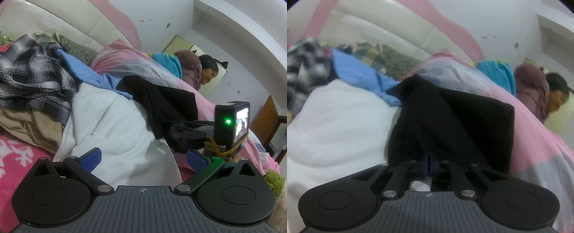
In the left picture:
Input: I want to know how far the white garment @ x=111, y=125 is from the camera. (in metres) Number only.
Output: 0.24
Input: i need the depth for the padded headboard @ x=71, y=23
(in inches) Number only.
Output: 22
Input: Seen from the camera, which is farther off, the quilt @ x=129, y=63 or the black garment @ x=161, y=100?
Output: quilt
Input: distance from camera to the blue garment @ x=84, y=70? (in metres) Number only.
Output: 0.29
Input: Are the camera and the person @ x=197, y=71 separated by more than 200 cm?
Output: Nope
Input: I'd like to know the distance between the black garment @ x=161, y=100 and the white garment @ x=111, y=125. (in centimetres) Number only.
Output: 18
